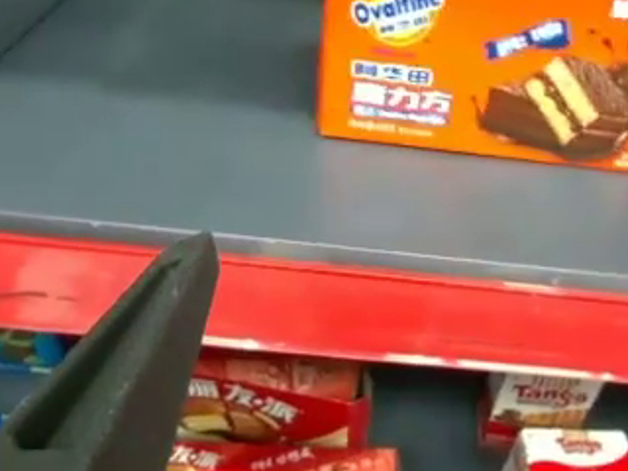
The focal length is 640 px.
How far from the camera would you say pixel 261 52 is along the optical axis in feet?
1.39

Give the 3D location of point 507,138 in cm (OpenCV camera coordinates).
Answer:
(10.3, -5.2, 33.6)

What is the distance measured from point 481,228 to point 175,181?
146mm

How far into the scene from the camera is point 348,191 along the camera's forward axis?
0.32m

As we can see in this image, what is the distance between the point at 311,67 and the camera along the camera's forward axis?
0.41m

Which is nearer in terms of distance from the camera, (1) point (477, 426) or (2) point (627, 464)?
(2) point (627, 464)

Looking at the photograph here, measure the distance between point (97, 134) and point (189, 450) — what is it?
0.29 meters

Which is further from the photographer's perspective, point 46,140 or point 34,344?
point 34,344

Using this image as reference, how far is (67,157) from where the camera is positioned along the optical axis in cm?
33.2

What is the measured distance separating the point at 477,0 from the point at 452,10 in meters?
0.01

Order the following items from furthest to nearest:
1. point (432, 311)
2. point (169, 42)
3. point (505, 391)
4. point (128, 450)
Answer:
point (505, 391) > point (169, 42) > point (432, 311) > point (128, 450)

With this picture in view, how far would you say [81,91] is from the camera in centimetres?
37.9

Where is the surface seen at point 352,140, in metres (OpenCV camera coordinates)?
(0.022, -0.051, 0.352)

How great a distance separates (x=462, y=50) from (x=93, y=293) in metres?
0.20

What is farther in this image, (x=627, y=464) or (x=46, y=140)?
(x=627, y=464)

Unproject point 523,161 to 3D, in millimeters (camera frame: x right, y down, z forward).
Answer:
(115, -41, 342)

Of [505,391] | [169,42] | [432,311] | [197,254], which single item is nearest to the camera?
[197,254]

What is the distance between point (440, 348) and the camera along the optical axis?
0.28 metres

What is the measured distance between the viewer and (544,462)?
1.625 ft

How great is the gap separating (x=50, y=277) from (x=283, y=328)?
100mm

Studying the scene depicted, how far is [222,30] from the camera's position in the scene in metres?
0.45

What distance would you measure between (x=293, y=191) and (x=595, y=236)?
0.15m

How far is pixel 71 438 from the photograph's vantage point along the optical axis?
82 mm
